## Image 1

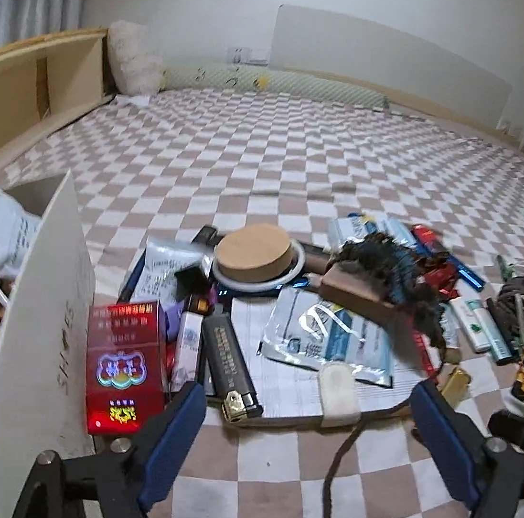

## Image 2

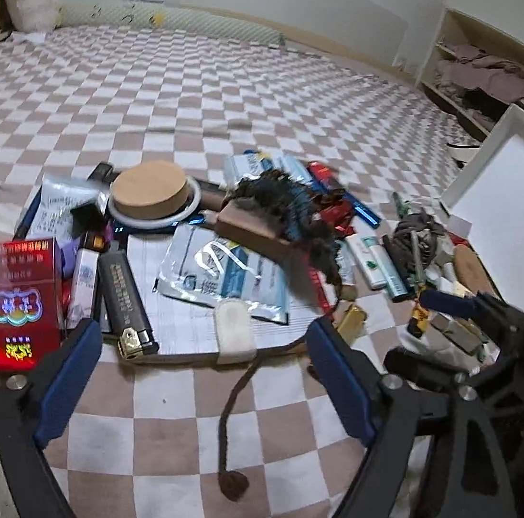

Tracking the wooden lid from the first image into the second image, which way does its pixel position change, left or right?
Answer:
left
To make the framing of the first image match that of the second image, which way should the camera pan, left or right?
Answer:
right
